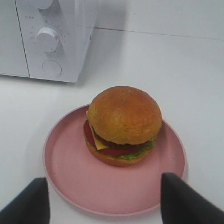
<question>Looking at the gripper, is the burger at (123, 117) off to its left or its right?</question>
<answer>Right</answer>
<question>In which lateral direction, left or right, does the plate at (91, 182) sit relative to the gripper?</question>
<answer>Left</answer>
<question>How far in front of the end effector tip, along its axis, is the plate at (91, 182) in m?</question>
<answer>0.241m</answer>
<question>how far forward must the claw go to be level with the burger at (123, 117)
(Unit: m)</question>
<answer>0.244m</answer>
